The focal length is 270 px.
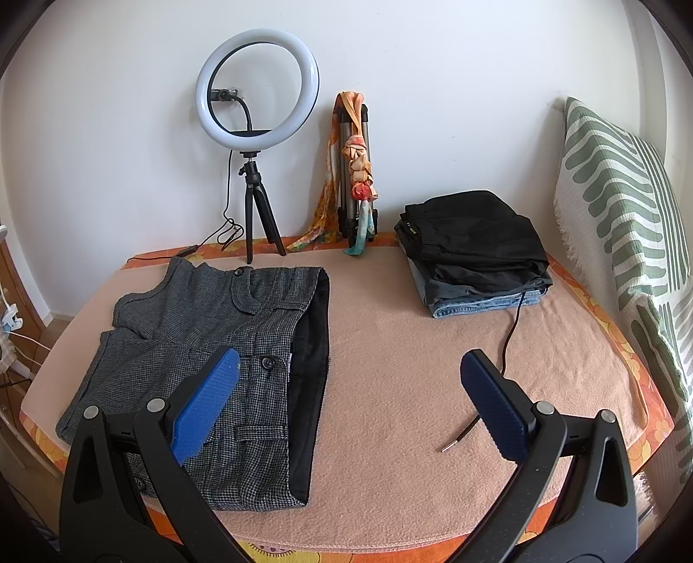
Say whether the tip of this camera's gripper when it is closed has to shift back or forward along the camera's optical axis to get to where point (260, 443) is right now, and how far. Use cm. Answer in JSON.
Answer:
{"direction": "forward", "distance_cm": 8.3}

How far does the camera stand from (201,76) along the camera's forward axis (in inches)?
13.50

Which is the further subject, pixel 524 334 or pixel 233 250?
pixel 233 250

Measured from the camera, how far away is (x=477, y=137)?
1.646ft

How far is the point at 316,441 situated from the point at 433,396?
137mm

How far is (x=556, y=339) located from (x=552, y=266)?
10.06 inches

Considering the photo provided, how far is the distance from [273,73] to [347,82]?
0.157 m

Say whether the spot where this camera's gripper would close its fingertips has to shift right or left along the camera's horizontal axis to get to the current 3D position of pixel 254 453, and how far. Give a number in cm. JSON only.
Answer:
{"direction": "left", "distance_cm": 9.0}

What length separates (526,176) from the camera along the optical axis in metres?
0.542

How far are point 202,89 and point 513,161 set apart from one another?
2.338 feet

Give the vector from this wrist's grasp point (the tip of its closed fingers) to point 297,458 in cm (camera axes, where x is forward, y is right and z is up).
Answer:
(7.5, -4.9, -13.5)

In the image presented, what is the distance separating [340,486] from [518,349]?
28.8 cm

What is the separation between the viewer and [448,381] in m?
0.282

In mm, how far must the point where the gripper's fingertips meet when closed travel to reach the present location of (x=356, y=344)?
219

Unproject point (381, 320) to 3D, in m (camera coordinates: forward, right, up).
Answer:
(0.379, 0.048, -0.064)

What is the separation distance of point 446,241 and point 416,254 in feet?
0.192

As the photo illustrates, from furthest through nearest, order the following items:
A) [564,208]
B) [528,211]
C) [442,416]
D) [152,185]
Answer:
1. [528,211]
2. [152,185]
3. [564,208]
4. [442,416]

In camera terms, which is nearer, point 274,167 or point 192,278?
point 192,278

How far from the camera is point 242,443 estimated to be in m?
0.210

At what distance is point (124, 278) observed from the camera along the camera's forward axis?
52.1 centimetres

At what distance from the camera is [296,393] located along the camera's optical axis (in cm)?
27.3

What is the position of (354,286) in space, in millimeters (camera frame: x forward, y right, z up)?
(449, 10, -18)

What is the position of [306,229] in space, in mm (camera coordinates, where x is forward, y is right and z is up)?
(628, -100, 110)

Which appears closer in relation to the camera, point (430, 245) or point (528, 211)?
point (430, 245)

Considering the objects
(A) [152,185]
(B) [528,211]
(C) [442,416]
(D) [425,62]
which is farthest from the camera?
(B) [528,211]

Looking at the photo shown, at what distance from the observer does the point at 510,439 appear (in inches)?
2.36

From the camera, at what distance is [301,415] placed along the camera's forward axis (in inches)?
9.71
